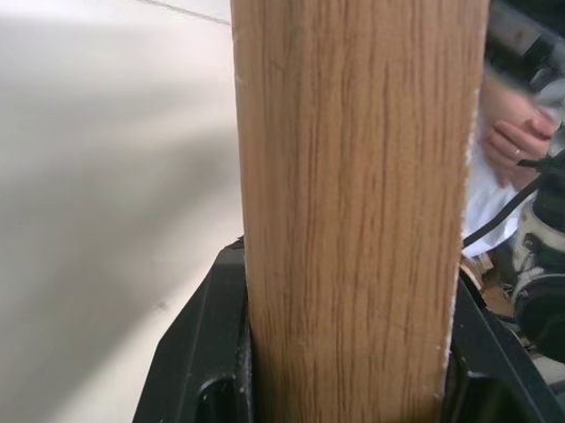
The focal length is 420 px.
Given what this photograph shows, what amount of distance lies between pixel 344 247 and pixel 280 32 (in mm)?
30

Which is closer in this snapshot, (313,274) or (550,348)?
(313,274)

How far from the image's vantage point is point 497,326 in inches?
2.66

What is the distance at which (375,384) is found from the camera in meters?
0.06

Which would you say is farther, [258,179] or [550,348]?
[550,348]

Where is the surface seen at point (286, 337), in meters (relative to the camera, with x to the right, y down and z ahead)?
(0.001, 0.018, 0.061)

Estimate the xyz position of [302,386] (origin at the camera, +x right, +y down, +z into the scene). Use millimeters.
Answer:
(3, 26, 62)

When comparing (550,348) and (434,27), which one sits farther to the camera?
(550,348)

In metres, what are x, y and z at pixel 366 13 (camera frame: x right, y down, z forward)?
(0.011, -0.026, 0.055)

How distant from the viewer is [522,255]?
0.27 meters

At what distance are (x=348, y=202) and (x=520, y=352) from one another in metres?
0.04

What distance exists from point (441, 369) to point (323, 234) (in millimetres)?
27

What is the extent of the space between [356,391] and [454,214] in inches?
1.14

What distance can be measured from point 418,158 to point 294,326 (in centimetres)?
2.9

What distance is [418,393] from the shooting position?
0.199 feet

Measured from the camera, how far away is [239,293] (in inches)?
2.80

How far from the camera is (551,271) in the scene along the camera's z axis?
253mm

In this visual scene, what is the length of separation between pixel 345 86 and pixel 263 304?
0.03 m

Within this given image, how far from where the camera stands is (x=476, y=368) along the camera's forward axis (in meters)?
0.06

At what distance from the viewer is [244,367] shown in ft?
0.20

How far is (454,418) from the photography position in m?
0.06
